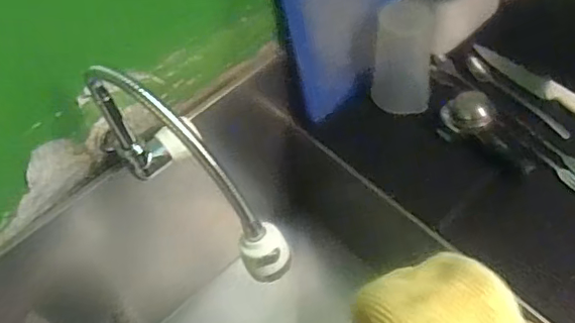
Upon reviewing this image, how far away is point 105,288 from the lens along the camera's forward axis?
44.49 inches

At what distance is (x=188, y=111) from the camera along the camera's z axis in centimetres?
76.1

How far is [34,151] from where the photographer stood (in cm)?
65.1

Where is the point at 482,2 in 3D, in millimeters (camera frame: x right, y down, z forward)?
(338, -274, 951)

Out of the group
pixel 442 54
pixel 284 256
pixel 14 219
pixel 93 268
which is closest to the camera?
pixel 284 256

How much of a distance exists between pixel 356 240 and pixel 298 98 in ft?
1.029

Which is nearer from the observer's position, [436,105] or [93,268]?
[436,105]

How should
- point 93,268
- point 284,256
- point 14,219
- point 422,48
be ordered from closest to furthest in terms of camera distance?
point 284,256, point 14,219, point 422,48, point 93,268

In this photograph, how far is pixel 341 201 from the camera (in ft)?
3.319

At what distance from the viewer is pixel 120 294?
113.8 cm

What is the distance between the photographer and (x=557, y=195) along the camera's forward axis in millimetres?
808

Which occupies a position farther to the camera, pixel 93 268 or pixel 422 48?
pixel 93 268

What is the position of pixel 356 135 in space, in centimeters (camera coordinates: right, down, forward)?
(10.9, -4.1, 88.4)

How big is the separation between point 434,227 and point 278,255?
297mm

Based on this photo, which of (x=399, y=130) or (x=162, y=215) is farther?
(x=162, y=215)

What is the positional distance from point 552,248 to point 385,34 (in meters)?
0.390

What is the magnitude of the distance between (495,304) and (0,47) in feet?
1.796

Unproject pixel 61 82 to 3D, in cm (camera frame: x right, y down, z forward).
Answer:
(-24.1, -8.5, 61.6)

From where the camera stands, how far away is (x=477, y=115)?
821 millimetres

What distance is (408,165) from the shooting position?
858 millimetres

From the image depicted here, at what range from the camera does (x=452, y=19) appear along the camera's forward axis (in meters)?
0.944

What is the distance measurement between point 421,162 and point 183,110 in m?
0.361

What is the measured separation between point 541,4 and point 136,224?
0.865 metres
